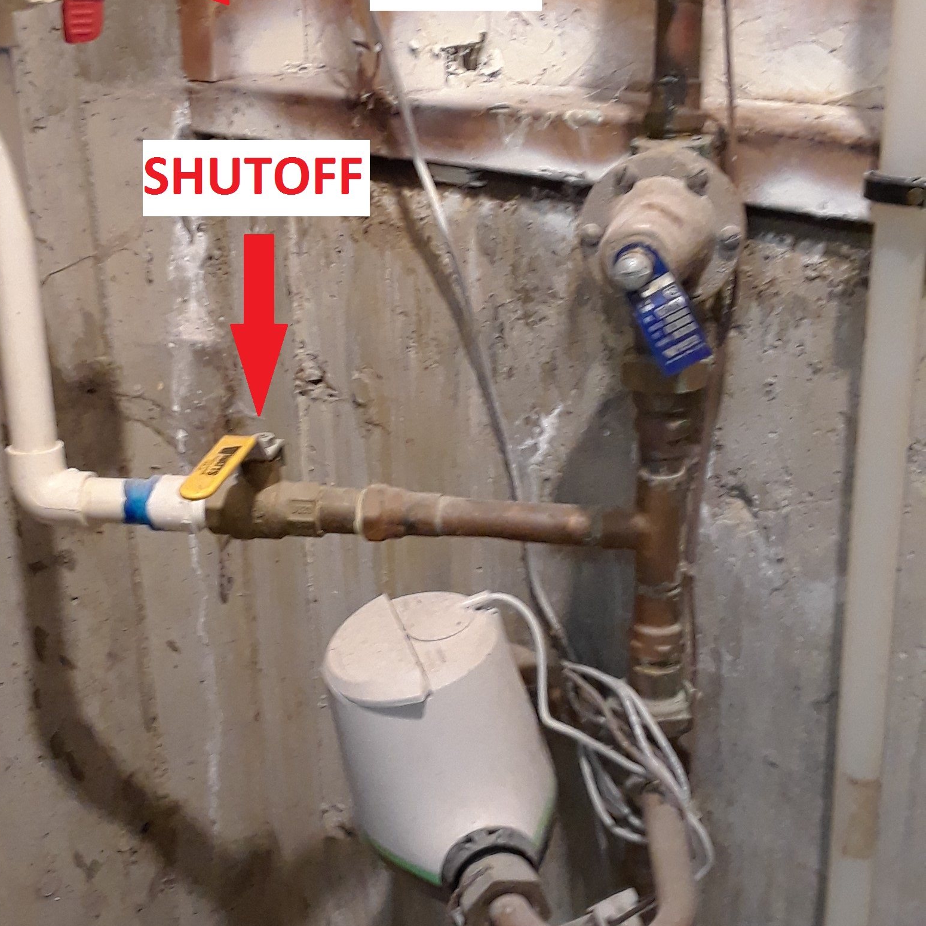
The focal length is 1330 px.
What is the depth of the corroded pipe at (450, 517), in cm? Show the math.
Edge pixels: (205, 506), (640, 517)
True span ≈ 24.9 cm
Apparent span = √((640 − 205)² + (517 − 506)²) = 435 px
Distance = focal length × true span / apparent span = 1330 × 24.9 / 435 = 76.1 cm
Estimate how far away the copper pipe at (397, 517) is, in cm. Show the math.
Edge pixels: (206, 506), (642, 531)
True span ≈ 25.0 cm
Apparent span = √((642 − 206)² + (531 − 506)²) = 437 px
Distance = focal length × true span / apparent span = 1330 × 25.0 / 437 = 76.1 cm
